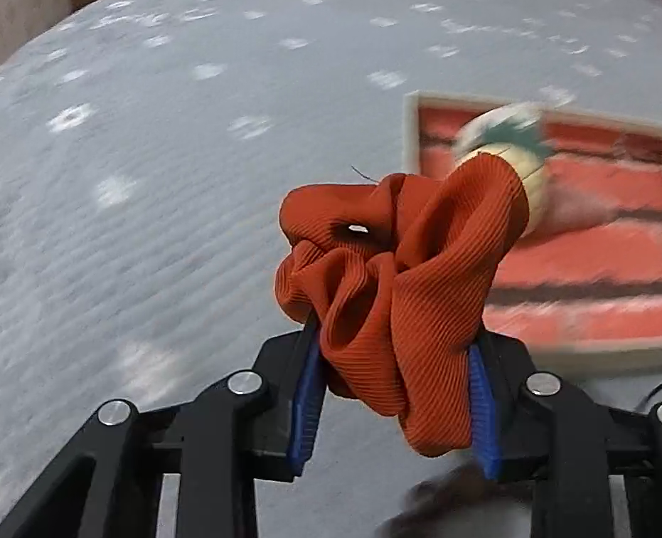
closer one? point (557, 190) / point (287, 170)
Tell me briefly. That's point (557, 190).
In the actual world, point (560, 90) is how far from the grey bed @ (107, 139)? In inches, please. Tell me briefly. I'd say 18.9 inches.
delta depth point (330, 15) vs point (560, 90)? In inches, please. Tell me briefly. About 6.4 inches.
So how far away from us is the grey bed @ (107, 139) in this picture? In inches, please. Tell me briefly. I'd estimate 13.7 inches.
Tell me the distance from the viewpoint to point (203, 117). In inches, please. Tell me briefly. 14.7 inches or so.
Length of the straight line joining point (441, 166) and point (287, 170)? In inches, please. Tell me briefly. The distance is about 4.6 inches.
